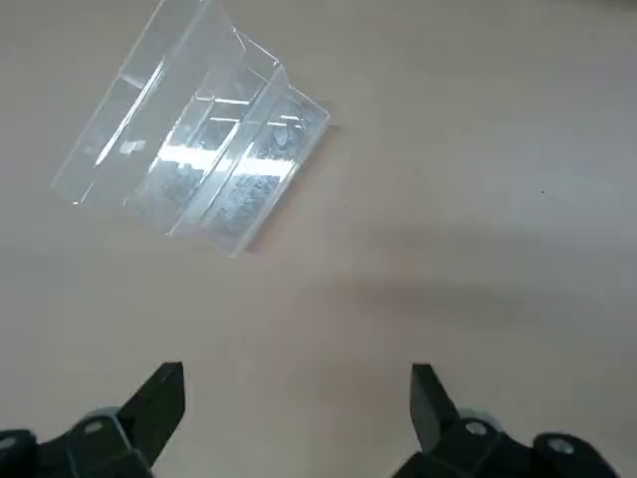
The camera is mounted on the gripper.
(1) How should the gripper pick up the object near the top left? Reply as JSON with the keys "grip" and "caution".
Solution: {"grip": "close gently on opposite outer edges", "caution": "avoid squeezing hard, as thin plastic may crack or slip"}
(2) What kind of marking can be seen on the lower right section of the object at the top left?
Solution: Cloudy, speckled spots
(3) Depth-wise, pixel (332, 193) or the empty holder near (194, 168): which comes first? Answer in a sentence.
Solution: Between pixel (332, 193) and the empty holder near (194, 168), the lens is nearest to the empty holder near (194, 168).
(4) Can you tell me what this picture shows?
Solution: A clear plastic object with a stepped shape lies on a plain beige surface, with two black gripper fingers at the bottom of the view.
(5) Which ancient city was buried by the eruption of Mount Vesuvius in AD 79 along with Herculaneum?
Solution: Pompeii was buried by that eruption.
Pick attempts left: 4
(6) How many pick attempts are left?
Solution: There are 4 pick attempts left.
